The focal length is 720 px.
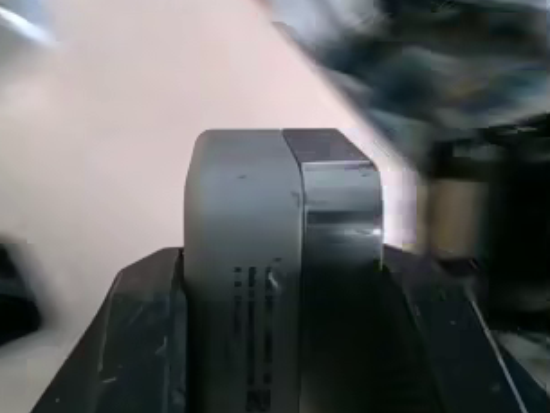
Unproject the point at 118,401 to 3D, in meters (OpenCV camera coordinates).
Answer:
(-0.014, 0.018, 0.063)

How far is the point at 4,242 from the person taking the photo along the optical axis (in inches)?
10.16

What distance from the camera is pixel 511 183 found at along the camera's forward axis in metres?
0.144

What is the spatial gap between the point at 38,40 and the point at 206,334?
0.265 metres

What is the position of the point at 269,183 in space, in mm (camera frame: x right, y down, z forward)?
(-1, -3, 85)

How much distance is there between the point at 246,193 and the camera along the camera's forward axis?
84 millimetres

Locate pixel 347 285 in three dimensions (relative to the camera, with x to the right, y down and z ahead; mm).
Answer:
(8, 9, 84)

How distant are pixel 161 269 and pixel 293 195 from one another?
1.9 centimetres

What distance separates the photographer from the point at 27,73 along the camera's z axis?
32.6 centimetres

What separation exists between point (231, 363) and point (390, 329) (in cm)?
1.9

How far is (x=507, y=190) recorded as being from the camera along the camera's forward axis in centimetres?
14.4

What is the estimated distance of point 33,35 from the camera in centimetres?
30.9

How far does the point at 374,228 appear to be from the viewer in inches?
3.34

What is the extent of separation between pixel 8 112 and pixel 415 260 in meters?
0.257

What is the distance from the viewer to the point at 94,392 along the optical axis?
6.5cm

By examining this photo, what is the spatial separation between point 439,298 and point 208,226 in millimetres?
27

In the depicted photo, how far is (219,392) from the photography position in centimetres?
8.3
